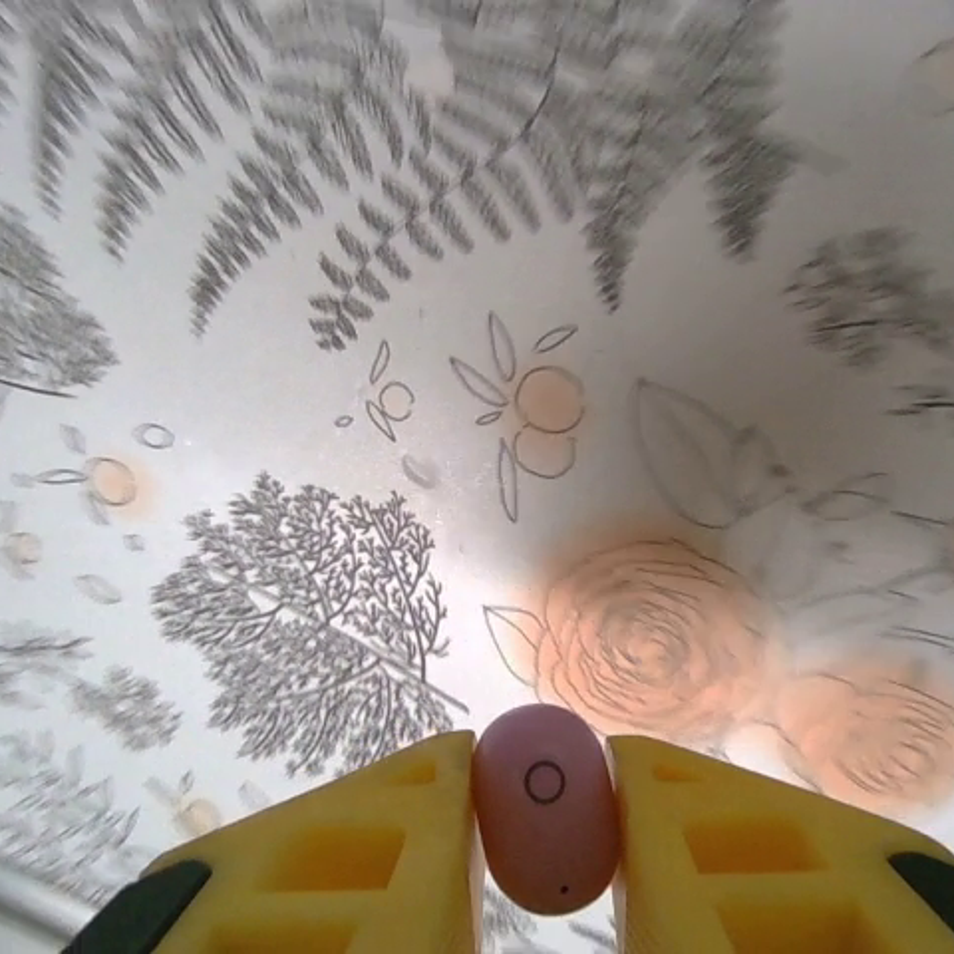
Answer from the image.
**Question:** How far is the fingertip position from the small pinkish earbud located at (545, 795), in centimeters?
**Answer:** 1.5 centimeters

